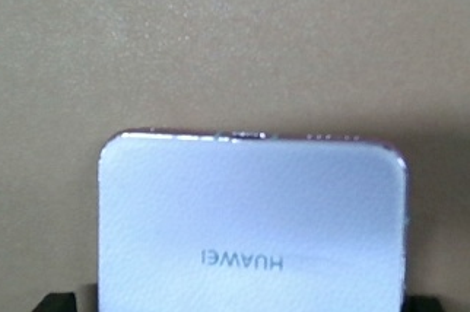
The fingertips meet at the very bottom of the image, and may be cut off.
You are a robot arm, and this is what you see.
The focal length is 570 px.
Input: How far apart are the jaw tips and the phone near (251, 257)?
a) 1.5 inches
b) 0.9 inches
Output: a
